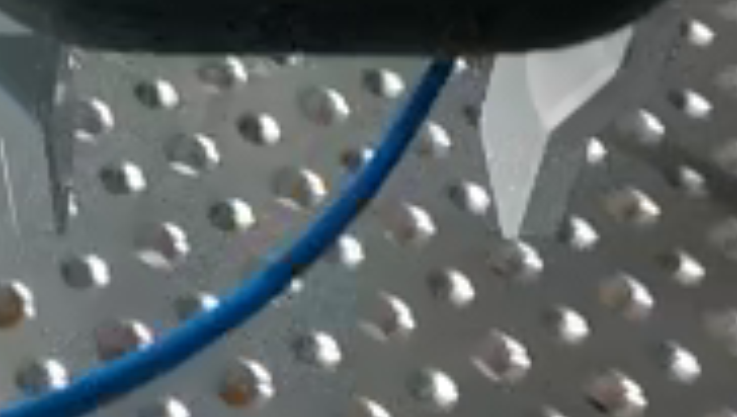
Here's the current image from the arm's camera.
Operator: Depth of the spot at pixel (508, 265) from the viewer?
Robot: approx. 0.226 metres
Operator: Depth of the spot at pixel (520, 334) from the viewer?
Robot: approx. 0.217 metres
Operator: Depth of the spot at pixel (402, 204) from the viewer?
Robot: approx. 0.224 metres
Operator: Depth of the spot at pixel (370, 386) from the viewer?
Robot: approx. 0.203 metres
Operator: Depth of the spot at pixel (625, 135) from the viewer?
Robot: approx. 0.248 metres
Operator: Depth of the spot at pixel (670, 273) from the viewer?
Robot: approx. 0.233 metres
